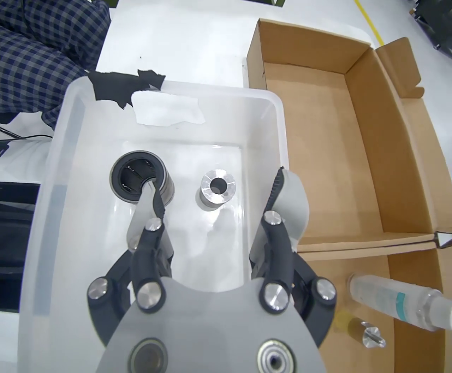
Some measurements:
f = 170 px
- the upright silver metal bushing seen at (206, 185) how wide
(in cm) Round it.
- Somewhere near 4 cm.
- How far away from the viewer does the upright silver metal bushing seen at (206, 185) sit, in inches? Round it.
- I'd say 7 in.
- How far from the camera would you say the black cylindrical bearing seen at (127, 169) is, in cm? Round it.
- That's 16 cm.
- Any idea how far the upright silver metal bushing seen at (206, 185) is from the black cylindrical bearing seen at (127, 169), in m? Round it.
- About 0.08 m apart.
